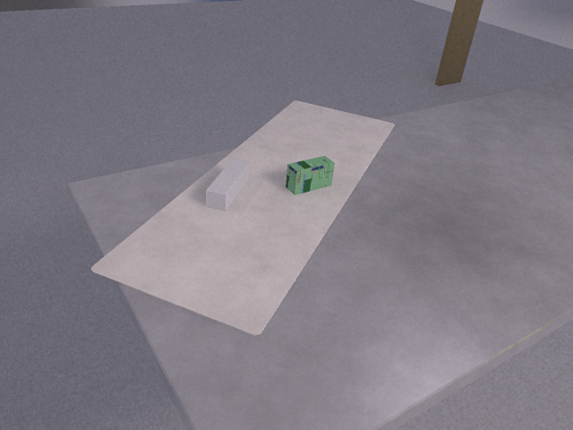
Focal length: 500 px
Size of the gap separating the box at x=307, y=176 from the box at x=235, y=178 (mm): 65 millimetres
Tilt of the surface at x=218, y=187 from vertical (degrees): 89°
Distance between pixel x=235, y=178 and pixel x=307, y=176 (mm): 115 millimetres
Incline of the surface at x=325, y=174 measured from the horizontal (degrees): 90°
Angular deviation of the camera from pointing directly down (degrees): 56°
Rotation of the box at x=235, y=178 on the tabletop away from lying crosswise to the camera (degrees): 74°
